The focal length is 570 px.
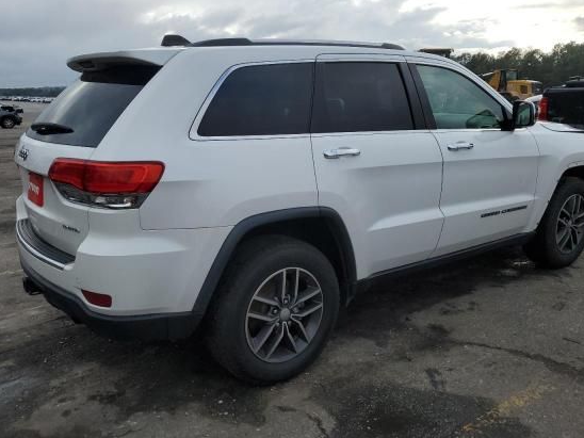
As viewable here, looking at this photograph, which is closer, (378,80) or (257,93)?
(257,93)

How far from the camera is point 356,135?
3295 mm

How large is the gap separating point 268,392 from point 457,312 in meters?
1.72

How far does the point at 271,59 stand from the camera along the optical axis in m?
3.07

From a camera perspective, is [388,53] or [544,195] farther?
[544,195]

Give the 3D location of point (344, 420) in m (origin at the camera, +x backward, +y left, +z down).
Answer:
(-2.82, -0.26, 1.00)

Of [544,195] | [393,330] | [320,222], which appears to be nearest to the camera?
[320,222]

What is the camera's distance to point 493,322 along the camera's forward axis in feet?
13.0

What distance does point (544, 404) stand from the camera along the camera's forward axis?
2946mm

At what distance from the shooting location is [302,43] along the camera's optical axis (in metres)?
3.33

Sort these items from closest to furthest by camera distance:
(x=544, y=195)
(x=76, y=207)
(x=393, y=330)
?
(x=76, y=207) < (x=393, y=330) < (x=544, y=195)

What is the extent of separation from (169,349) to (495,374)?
1.96 meters

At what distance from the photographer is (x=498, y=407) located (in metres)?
2.92

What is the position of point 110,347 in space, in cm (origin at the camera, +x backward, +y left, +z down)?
(-359, 115, 82)

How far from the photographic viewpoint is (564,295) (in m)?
4.46

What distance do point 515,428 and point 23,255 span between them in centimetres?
276

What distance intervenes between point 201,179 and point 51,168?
0.77m

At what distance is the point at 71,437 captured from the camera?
2.69 meters

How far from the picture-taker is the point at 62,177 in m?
2.68

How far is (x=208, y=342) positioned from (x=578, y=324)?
102 inches

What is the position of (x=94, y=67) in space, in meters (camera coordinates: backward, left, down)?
(-3.11, 1.09, -0.83)

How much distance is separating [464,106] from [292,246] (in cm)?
188
